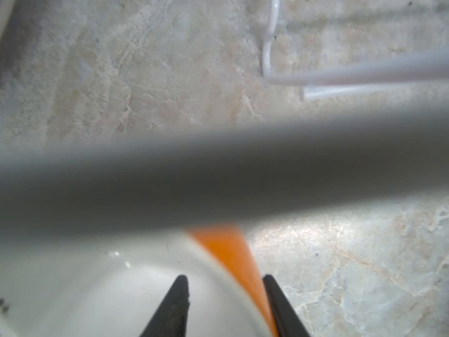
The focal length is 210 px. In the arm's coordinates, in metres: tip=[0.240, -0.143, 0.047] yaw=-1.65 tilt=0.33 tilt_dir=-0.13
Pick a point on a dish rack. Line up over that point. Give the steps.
Dish rack: pixel (435, 61)
Going straight down, the gripper lands at: (222, 243)
Error right in the picture ≈ 0.122 m
Error up in the picture ≈ 0.103 m
Picture right, in the arm's axes = (cos(yaw), sin(yaw)) = (cos(-1.65), sin(-1.65)) = (-0.079, -0.997)
Picture up, in the arm's axes = (-sin(yaw), cos(yaw)) = (0.997, -0.079)
Move = error right × picture right + error up × picture up = 0.122 × (-0.079, -0.997) + 0.103 × (0.997, -0.079) = (0.093, -0.130) m
New position = tip + move = (0.240, -0.143) + (0.093, -0.130) = (0.333, -0.273) m
Distance to move = √(0.093² + (-0.130)²) = 0.160 m
Lined up before moving (within 0.02 m)? 0.160 ≥ 0.02, so no
